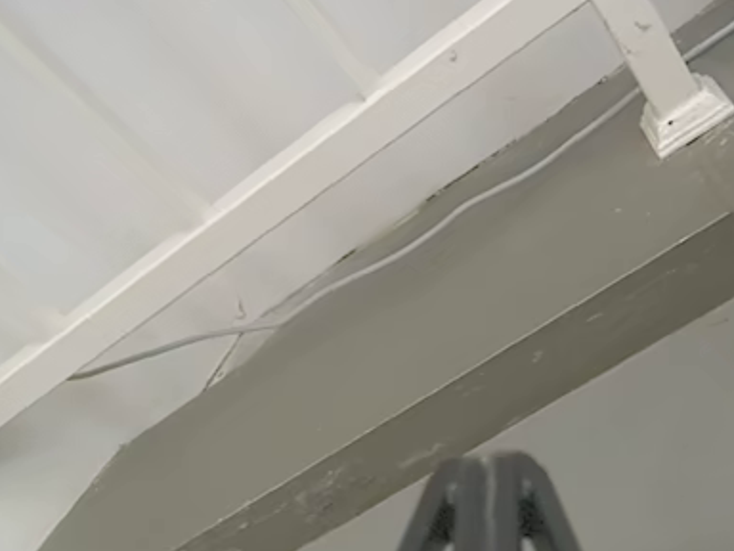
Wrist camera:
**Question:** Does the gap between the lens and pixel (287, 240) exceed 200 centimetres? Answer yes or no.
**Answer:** No

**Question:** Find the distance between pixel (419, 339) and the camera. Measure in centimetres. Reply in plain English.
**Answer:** From the lens, pixel (419, 339) is about 85.1 centimetres away.

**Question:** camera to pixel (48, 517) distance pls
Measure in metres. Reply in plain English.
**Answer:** Pixel (48, 517) is at a depth of 1.087 metres.

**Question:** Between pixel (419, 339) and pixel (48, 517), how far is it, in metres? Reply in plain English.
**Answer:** The distance of pixel (48, 517) from pixel (419, 339) is about 0.526 metres.

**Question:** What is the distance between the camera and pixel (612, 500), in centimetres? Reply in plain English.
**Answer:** Pixel (612, 500) sits 65.5 centimetres from the camera.

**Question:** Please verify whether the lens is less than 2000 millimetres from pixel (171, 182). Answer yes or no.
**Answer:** Yes

